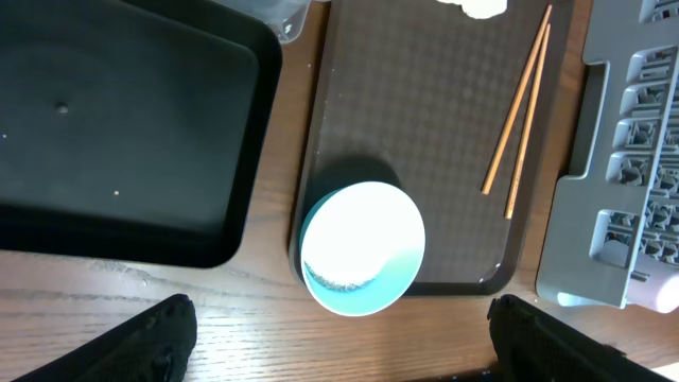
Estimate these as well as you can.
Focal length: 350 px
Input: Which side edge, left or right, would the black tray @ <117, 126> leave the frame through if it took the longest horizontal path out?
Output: Right.
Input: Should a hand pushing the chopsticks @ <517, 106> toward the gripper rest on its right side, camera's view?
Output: Yes.
